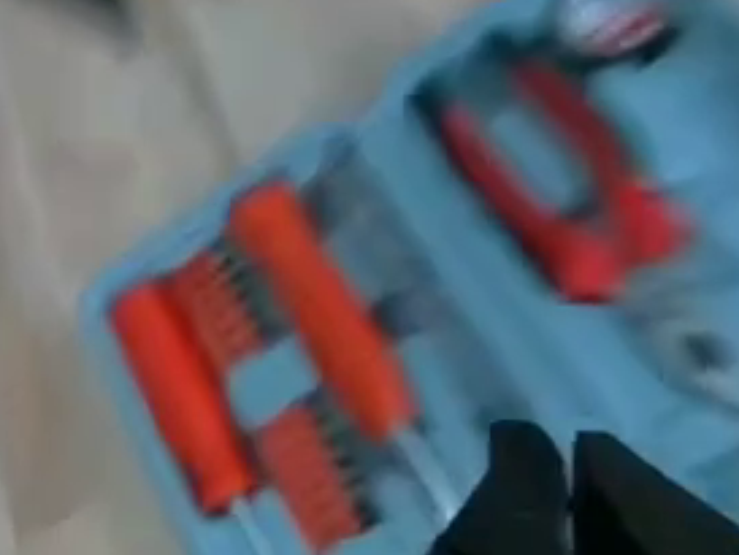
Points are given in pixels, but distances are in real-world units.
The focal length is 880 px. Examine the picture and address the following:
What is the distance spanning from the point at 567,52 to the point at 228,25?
6.18 inches

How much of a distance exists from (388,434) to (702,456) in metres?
0.098

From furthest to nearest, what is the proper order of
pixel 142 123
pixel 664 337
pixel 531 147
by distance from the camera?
pixel 142 123 > pixel 531 147 > pixel 664 337

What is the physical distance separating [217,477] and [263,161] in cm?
11.5

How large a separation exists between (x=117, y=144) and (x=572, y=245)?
209 mm

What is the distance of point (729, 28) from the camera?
0.302 m

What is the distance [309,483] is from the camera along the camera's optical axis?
0.281m

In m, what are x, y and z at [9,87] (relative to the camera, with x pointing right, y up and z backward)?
(-0.160, 0.085, -0.425)

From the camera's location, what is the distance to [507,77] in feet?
1.042

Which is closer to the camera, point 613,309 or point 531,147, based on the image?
point 613,309

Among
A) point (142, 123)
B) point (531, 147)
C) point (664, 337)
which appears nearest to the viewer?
point (664, 337)

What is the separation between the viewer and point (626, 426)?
25.0cm

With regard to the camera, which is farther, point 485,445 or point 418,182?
point 418,182

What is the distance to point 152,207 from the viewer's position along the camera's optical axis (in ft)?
1.218

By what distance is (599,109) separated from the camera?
298 millimetres

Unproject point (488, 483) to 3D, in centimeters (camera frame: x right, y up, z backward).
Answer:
(1.2, -2.0, -8.6)

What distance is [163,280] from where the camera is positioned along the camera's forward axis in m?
0.328

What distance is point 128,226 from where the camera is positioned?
0.371 metres

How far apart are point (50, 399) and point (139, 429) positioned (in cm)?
5.7

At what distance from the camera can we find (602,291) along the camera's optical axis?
0.269m

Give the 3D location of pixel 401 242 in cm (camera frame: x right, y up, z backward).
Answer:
(1.2, 1.2, -31.2)

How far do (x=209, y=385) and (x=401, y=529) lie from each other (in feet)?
0.278
